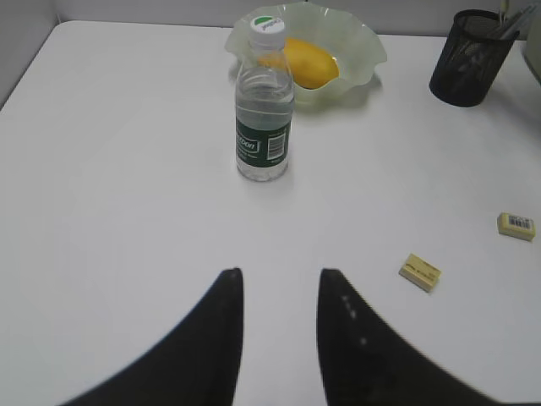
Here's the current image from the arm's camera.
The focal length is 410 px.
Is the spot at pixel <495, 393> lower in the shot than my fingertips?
Yes.

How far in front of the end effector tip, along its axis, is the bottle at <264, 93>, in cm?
The bottle at <264, 93>: 29.2 centimetres.

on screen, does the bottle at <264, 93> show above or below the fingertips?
The bottle at <264, 93> appears above the fingertips in the image.

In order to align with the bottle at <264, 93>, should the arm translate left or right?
Confirmed: left.

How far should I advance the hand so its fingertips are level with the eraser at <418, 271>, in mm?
239 millimetres along the approach axis.

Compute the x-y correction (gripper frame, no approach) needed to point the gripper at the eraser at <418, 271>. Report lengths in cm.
Go 13.4 centimetres to the right and 13.9 centimetres down.

